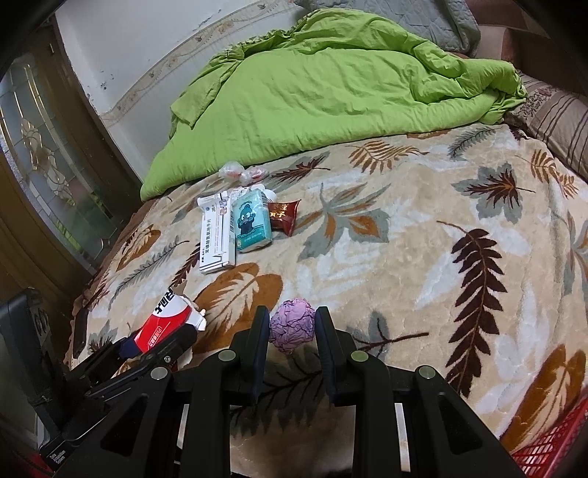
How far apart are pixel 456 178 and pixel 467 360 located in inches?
10.36

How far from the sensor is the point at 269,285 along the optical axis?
0.248 meters

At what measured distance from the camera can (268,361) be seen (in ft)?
0.598

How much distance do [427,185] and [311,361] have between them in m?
0.267

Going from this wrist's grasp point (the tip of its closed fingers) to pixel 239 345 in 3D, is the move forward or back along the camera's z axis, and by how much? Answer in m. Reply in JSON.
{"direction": "back", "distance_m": 0.038}

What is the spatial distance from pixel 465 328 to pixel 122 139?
1485 mm

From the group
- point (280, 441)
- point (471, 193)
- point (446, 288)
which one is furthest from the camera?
point (471, 193)

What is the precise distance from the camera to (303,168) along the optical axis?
43.5 centimetres

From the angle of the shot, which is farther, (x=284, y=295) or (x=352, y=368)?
(x=284, y=295)

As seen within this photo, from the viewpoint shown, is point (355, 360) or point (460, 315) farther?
point (460, 315)

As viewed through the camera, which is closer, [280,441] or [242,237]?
[280,441]

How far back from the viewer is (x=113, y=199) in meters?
0.885

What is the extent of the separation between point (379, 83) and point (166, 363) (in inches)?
27.27

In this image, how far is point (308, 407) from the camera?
14.5 cm

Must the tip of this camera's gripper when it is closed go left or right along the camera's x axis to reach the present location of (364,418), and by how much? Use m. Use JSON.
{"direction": "right", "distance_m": 0.020}

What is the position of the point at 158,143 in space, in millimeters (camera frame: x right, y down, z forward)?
(-708, -595, 958)

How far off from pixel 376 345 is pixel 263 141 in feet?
1.677

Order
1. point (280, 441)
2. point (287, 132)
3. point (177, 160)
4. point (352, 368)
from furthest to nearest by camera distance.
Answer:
point (177, 160) → point (287, 132) → point (280, 441) → point (352, 368)

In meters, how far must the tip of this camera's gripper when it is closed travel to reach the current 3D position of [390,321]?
0.092

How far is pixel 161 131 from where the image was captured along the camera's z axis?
90.4cm

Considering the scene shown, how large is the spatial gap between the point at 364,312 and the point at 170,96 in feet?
3.863

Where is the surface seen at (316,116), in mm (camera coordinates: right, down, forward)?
(66, -344, 489)

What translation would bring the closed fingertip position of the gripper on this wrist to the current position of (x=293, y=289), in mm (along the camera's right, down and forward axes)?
(2, 0, 103)

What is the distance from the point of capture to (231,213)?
32.1 centimetres

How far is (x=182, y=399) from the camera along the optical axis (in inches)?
2.51

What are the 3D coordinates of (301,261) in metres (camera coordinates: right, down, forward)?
(0.013, 0.008, 0.259)

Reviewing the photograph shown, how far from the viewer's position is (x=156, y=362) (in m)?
0.123
